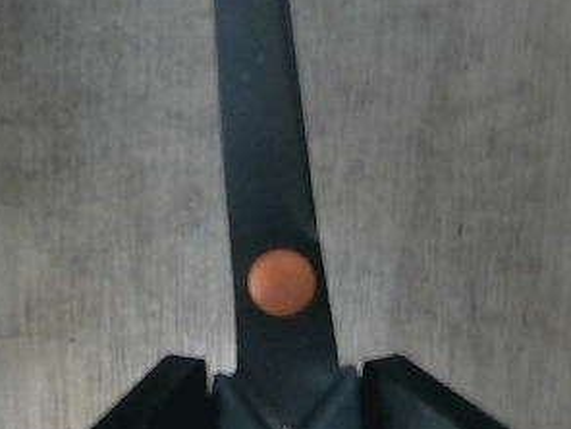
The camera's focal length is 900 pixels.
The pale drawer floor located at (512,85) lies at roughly 206 mm from the camera.
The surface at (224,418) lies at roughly 138 mm from the camera.
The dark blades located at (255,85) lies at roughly 142 mm from the camera.
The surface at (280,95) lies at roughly 141 mm from the camera.
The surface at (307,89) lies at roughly 201 mm from the camera.
